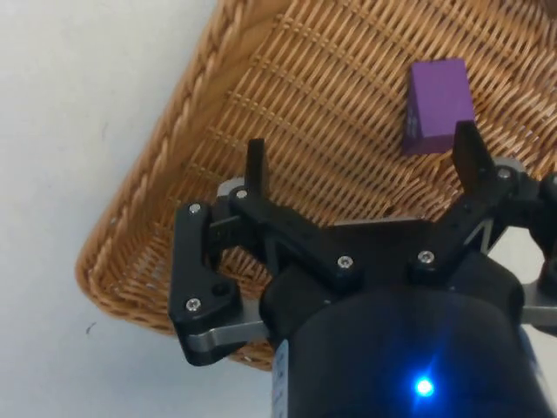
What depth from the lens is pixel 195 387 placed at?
463 millimetres

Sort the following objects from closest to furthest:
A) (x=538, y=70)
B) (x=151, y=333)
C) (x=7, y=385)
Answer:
(x=538, y=70)
(x=151, y=333)
(x=7, y=385)

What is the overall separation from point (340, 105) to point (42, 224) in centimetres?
21.8

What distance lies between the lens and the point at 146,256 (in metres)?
0.346

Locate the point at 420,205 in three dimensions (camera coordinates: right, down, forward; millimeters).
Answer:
(91, -8, 342)

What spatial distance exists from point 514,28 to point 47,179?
295 mm

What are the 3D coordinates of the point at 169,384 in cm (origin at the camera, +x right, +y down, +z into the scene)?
(-9.6, 14.4, 46.0)

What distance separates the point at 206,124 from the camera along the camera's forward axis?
0.307 m

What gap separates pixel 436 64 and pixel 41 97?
22.9 centimetres

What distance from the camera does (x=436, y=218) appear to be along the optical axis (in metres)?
0.346

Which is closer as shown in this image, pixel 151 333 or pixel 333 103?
pixel 333 103

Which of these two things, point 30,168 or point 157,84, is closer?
point 157,84

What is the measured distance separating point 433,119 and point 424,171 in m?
0.054

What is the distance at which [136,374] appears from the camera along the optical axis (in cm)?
45.4

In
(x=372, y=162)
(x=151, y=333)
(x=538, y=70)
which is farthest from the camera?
(x=151, y=333)

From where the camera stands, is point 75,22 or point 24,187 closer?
point 75,22

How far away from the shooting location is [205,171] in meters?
0.330

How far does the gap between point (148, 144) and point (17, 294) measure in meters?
0.211

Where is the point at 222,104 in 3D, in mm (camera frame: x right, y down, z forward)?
(-33, -66, 307)

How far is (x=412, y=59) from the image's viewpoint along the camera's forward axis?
0.976 feet

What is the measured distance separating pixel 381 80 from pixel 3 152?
23.7 centimetres

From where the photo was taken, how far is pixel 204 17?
292mm

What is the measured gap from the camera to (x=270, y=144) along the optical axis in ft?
1.060
